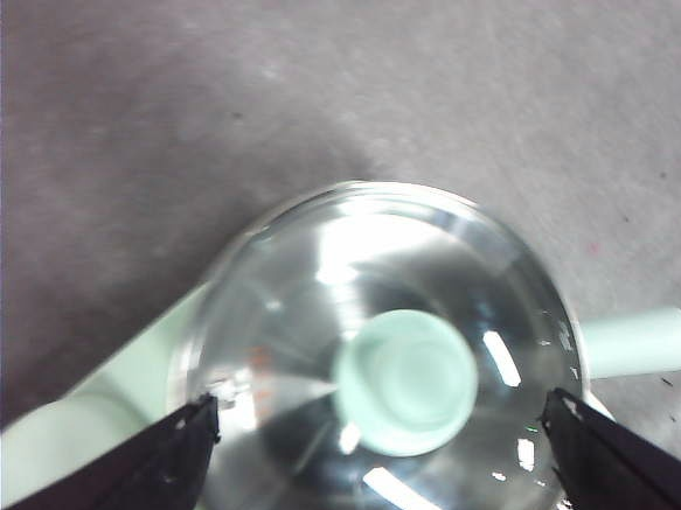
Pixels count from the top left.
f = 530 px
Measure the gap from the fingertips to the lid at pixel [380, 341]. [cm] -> 5.0 centimetres
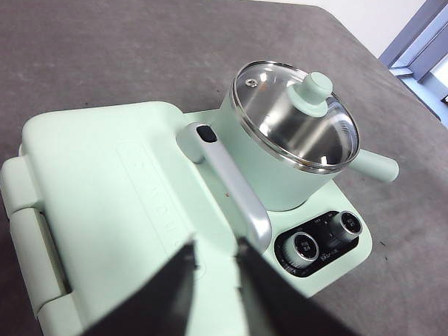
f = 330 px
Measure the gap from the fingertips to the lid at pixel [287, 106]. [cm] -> 25.1 centimetres
